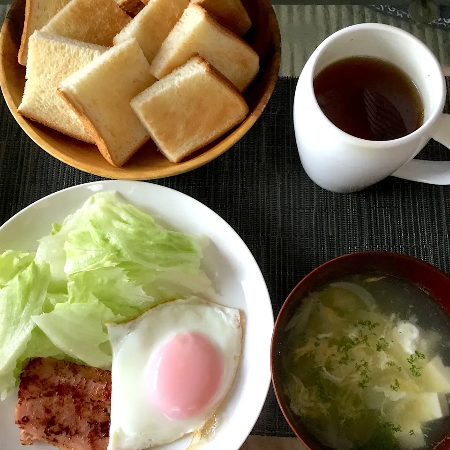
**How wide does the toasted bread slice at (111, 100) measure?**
6.3 cm

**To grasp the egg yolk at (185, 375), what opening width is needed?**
4.0 cm

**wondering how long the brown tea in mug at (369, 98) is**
6.0 cm

